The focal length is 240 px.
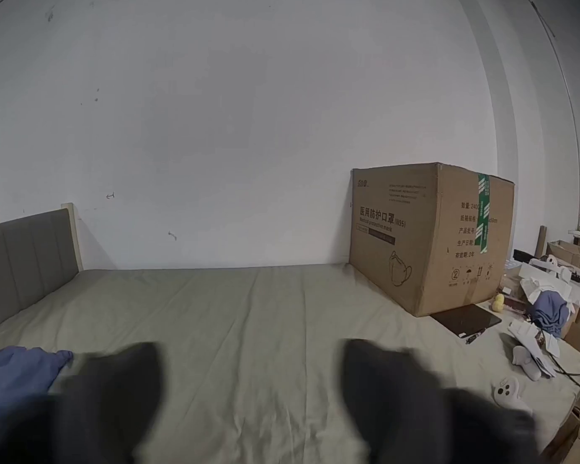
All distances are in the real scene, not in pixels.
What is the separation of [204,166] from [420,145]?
3.991ft

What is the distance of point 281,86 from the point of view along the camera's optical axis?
3.434ft

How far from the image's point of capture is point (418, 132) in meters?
1.23

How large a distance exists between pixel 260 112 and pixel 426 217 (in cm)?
85.3

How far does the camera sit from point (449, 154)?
4.282 ft

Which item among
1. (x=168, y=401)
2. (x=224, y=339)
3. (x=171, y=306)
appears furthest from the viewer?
(x=171, y=306)

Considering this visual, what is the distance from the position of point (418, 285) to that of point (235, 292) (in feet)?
2.15

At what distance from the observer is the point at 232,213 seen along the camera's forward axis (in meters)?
1.12

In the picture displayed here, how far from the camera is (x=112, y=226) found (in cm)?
99.2

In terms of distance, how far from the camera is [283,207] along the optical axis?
116.8cm

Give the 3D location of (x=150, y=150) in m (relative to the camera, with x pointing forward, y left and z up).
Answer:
(0.975, 0.659, 0.408)

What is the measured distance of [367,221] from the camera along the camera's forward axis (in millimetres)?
1093

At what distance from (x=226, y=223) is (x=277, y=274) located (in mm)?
348

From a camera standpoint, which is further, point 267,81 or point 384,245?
point 267,81

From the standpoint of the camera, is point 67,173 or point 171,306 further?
point 67,173

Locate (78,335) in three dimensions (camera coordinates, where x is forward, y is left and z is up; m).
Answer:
(0.451, 0.593, -0.299)

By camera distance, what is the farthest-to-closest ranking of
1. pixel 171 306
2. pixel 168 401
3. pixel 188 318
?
pixel 171 306
pixel 188 318
pixel 168 401

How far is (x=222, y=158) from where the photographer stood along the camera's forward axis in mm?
1062

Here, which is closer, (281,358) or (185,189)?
(281,358)

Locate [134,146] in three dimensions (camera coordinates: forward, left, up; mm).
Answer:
(950, 746, 435)

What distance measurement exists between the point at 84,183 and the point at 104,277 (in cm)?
52.3

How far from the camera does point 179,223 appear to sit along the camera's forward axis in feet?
3.52

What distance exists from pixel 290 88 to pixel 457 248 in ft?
3.30
